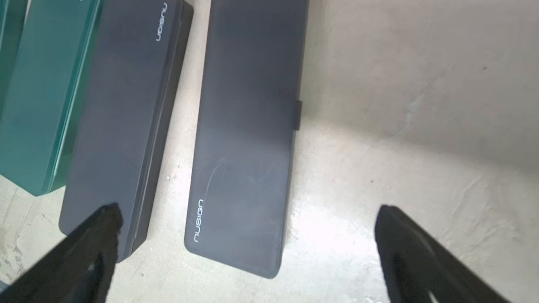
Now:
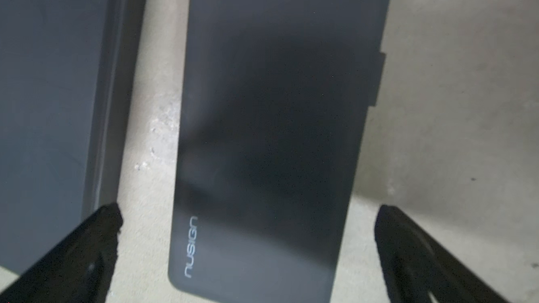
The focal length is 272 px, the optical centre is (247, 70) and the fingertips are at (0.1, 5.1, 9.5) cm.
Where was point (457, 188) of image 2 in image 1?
[363, 188]
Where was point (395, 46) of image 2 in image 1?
[318, 98]
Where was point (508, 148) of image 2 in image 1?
[389, 160]
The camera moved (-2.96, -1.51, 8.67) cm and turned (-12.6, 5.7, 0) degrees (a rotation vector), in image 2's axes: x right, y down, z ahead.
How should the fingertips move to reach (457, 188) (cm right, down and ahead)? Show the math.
Same point in image 1: (363, 188)
Lens distortion: small
Corrected for the turn = (363, 188) rotated by (12.6, -5.7, 0) degrees = (326, 119)
Shift in x = 326 − 457 = -131 px
Pixels from centre = 326 − 247 = 79 px
Depth = (focal length × move right − pixels from centre × move ahead) / shift = (272 × (-2.96) − 79 × 8.67) / (-131) = (-805.12 − 684.93) / (-131) = -1490.05 / (-131) = 11.4 cm
Right of the camera ≈ 8.8 cm
Down from the camera ≈ 4.6 cm
Offset = (right, down, depth) − fingertips = (8.8, 4.6, 11.4) − (0.1, 5.1, 9.5) = (8.7, -0.5, 1.9) cm
Would the fingertips close on that exact spot? no
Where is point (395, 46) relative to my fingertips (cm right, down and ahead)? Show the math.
Same point in image 1: (318, 98)
Lens distortion: small
Corrected for the turn = (318, 98) rotated by (12.6, -5.7, 0) degrees = (290, 38)
Shift in x = 290 − 395 = -105 px
Pixels from centre = 290 − 247 = 43 px
Depth = (focal length × move right − pixels from centre × move ahead) / shift = (272 × (-2.96) − 43 × 8.67) / (-105) = (-805.12 − 372.81) / (-105) = -1177.93 / (-105) = 11.2 cm
Right of the camera = (x − centre x) × depth / focal length = (395 − 247) × 11.2 / 272 = 6.1 cm
Down from the camera = (y − centre y) × depth / focal length = (46 − 70) × 11.2 / 272 = -1.0 cm
Offset = (right, down, depth) − fingertips = (6.1, -1.0, 11.2) − (0.1, 5.1, 9.5) = (6.0, -6.1, 1.7) cm
Would the fingertips close on that exact spot? no
